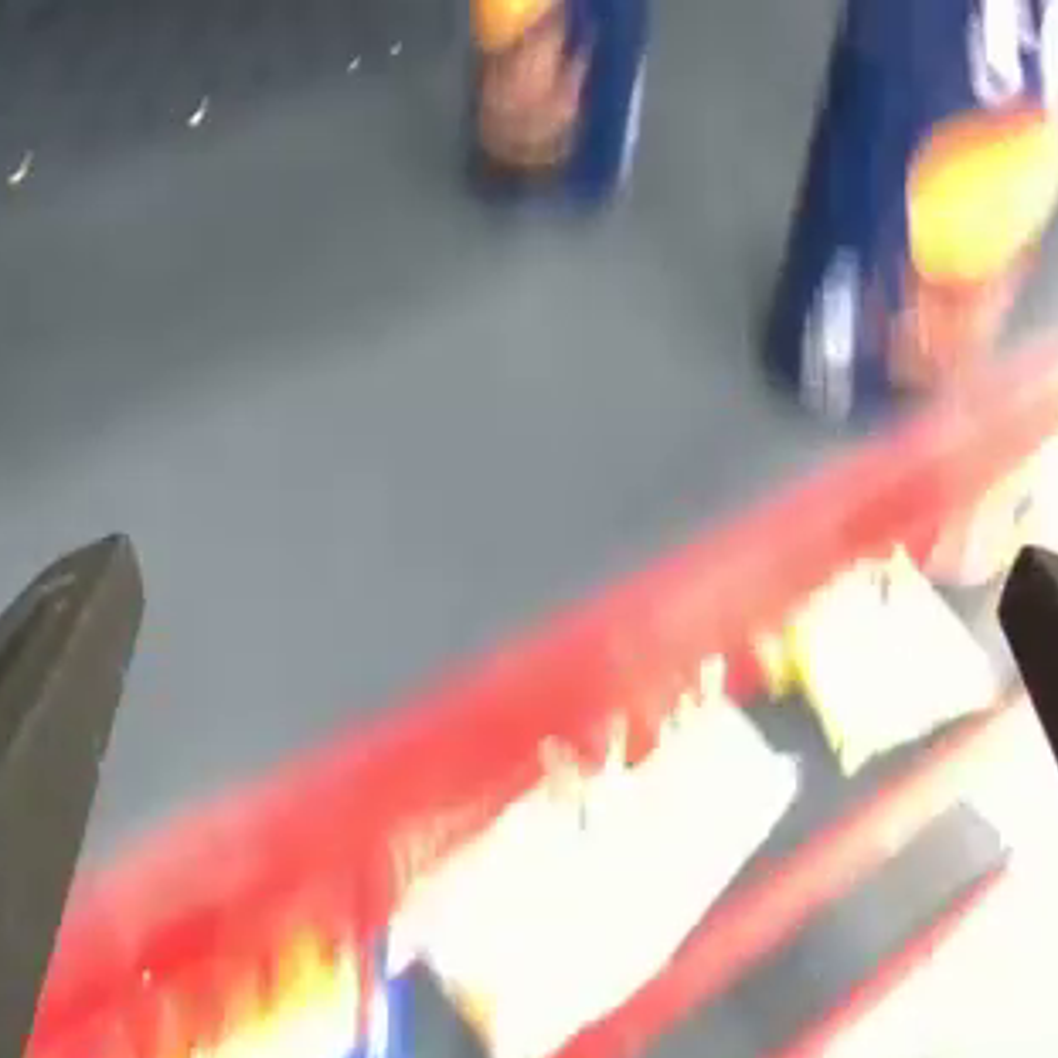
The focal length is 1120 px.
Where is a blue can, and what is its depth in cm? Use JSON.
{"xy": [961, 86], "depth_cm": 27.8}
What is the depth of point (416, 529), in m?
0.326
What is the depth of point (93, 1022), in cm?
25.4
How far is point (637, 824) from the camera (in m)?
0.694
